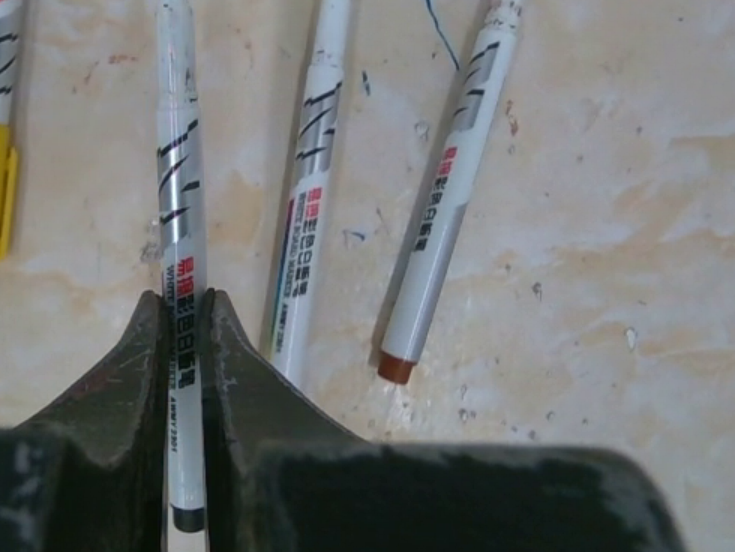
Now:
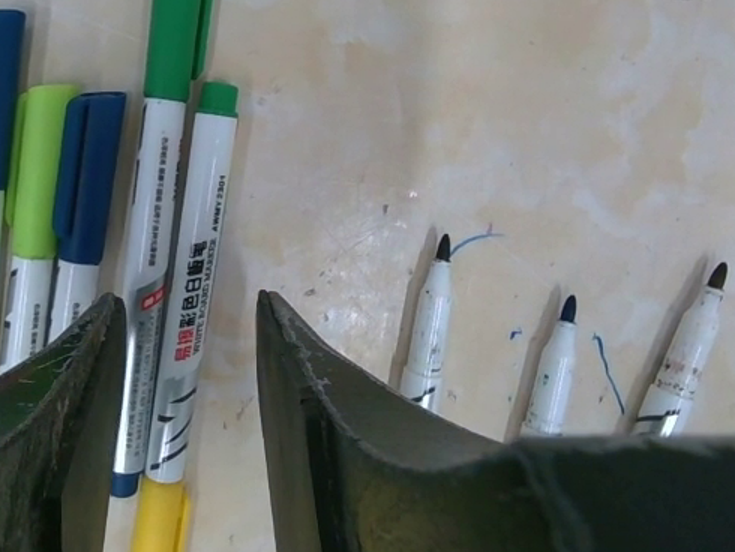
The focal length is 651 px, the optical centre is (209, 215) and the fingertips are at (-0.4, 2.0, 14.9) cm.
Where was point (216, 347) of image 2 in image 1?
[59, 12]
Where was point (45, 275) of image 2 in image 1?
out of view
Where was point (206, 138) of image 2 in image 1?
out of view
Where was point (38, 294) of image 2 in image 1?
out of view
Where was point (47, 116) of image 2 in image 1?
out of view
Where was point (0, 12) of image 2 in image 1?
out of view
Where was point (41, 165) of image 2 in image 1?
out of view
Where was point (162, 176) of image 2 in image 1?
out of view
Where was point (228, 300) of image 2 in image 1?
out of view
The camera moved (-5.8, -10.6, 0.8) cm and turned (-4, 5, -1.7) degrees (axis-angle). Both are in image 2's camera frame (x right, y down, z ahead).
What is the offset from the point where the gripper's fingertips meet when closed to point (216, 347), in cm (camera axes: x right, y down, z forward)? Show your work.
Same point in image 1: (59, 12)
Lens distortion: small
Corrected for the turn = (59, 12) rotated by (4, -5, 1.7) degrees = (0, -50)
Shift in y = -50 - 347 = -397 px
Pixels from centre = -50 - 215 = -265 px
Depth = (focal length * move down - pixels from centre * move ahead) / shift = (651 * (-10.6) - (-265) * 0.8) / (-397) = (-6900.6 - (-212)) / (-397) = -6688.6 / (-397) = 16.8 cm
Right of the camera = (x - centre x) * depth / focal length = (216 - 209) * 16.8 / 651 = 0.2 cm
Down from the camera = (y - centre y) * depth / focal length = (347 - 215) * 16.8 / 651 = 3.4 cm
From the fingertips = (right, down, depth) - fingertips = (0.2, 3.4, 16.8) - (-0.4, 2.0, 14.9) = (0.6, 1.4, 1.9) cm
Between the fingers? no
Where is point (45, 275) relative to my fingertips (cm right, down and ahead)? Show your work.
Same point in image 1: out of view, so can't triangulate
Depth by eye ≈ 15.6 cm
Right of the camera = (x - centre x) * depth / focal length = (45 - 209) * 15.6 / 651 = -3.9 cm
Down from the camera = (y - centre y) * depth / focal length = (275 - 215) * 15.6 / 651 = 1.4 cm
From the fingertips = (right, down, depth) - fingertips = (-3.9, 1.4, 15.6) - (-0.4, 2.0, 14.9) = (-3.5, -0.6, 0.7) cm
Between the fingers? maybe
